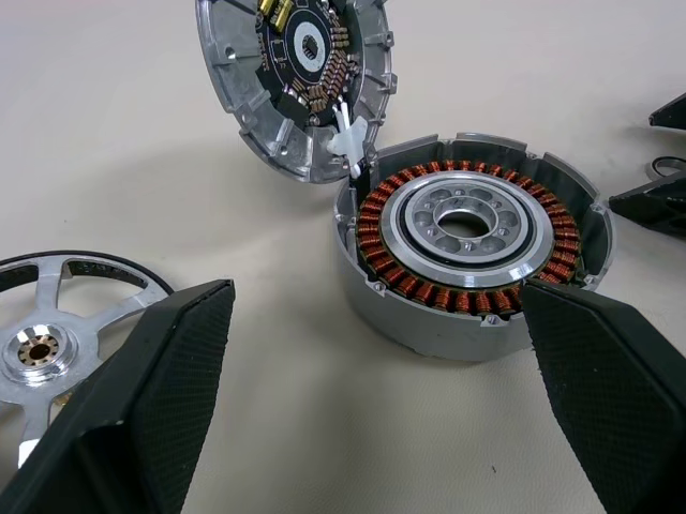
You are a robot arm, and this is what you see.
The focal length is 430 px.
Question: Which is closer: the spoked rotor at <48, 320>, the spot at <577, 142>?
Answer: the spoked rotor at <48, 320>

Question: For my depth test, please say which of the spot at <266, 258> and the spot at <61, 315> is the farther object.
Answer: the spot at <266, 258>

Question: I need to know: is the spot at <312, 74> over 6 cm from the camera? Yes or no?
Answer: yes

Question: Guess how far the spot at <608, 362> is from the lens.
Answer: 6.9 cm

